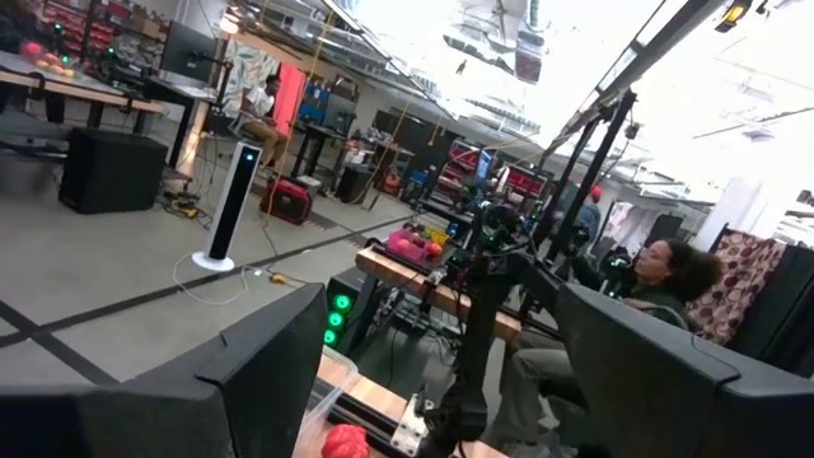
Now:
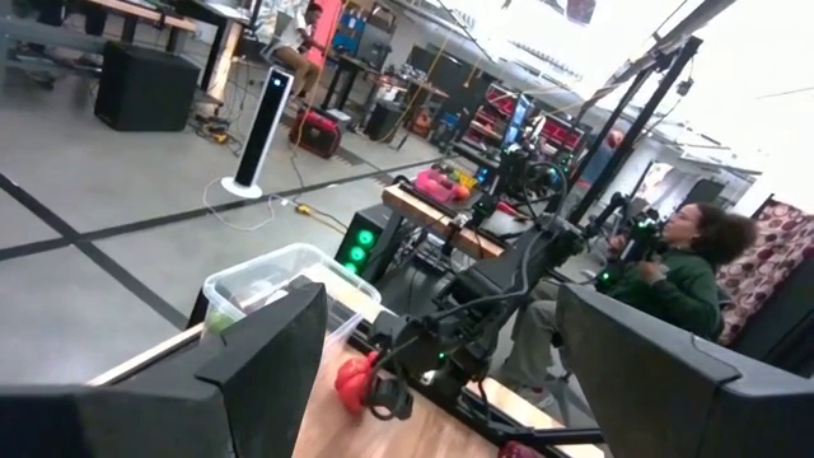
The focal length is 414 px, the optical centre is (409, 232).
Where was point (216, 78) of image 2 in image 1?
[185, 154]
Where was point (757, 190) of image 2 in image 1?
[713, 220]
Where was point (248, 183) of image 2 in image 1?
[221, 257]
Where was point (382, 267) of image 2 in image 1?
[362, 330]
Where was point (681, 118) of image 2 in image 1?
[634, 159]
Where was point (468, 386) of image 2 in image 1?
[454, 453]
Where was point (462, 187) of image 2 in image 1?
[434, 244]
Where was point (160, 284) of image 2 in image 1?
[128, 372]
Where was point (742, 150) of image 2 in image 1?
[694, 184]
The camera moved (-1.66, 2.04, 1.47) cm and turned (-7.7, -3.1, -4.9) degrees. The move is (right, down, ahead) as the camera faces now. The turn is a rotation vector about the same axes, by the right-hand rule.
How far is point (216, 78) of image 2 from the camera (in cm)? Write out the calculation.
Match in image 1: (185, 154)
Lens distortion: small
Corrected for the turn = (185, 154) rotated by (7.7, 3.1, 4.9) degrees = (215, 79)
Shift in x = 215 - 216 = -1 px, too small to triangulate
Estimated depth ≈ 400.3 cm
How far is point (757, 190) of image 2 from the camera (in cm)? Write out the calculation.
Match in image 1: (713, 220)
Lens distortion: small
Corrected for the turn = (713, 220) rotated by (7.7, 3.1, 4.9) degrees = (754, 191)
Shift in x = 754 - 757 = -3 px, too small to triangulate
Estimated depth ≈ 407.0 cm
